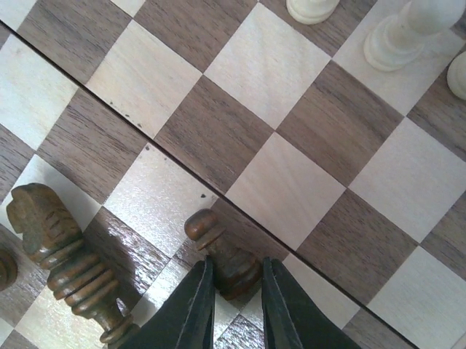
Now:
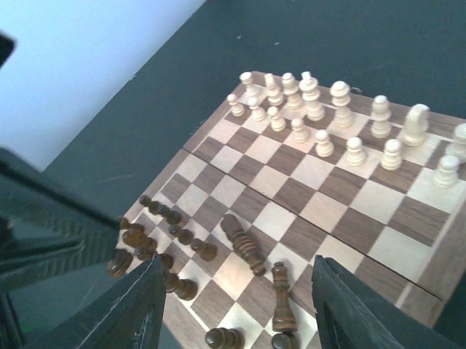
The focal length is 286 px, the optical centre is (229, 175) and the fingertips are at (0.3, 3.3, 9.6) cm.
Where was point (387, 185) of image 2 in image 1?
[447, 140]
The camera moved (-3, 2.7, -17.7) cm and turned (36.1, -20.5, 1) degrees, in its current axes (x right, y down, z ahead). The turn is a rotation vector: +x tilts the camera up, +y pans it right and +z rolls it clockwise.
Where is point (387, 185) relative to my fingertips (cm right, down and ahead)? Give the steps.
Same point in image 1: (447, 140)
Lens distortion: small
Without the rotation = (447, 140) rotated by (-36.1, 20.5, -1) degrees = (757, 364)
Disparity in x = 757 - 387 = 370 px
Pixels from centre = 757 - 229 = 528 px
Depth = (focal length · move right - pixels from centre · move ahead) / disparity = (286 · (-3) - 528 · (-17.7)) / 370 = (-858 - (-9345.6)) / 370 = 8487.6 / 370 = 22.9 cm
Right of the camera = (x - centre x) · depth / focal length = (387 - 229) · 22.9 / 286 = 12.7 cm
Down from the camera = (y - centre y) · depth / focal length = (185 - 175) · 22.9 / 286 = 0.8 cm
From the fingertips = (right, down, depth) - fingertips = (12.7, 0.8, 22.9) - (0.3, 3.3, 9.6) = (12.4, -2.5, 13.3) cm
Between the fingers? no
